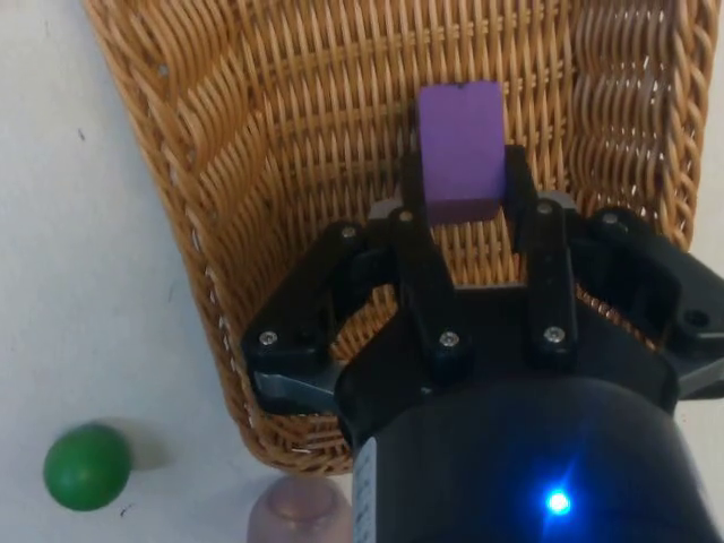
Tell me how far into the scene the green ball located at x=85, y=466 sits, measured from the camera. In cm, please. ~36.1 cm
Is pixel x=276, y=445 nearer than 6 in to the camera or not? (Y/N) N
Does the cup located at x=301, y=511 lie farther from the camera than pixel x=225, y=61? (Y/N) Y
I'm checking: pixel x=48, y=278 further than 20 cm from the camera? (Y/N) Y
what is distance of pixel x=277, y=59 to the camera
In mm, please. ~264 mm
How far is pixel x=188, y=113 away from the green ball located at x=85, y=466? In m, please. ~0.215 m
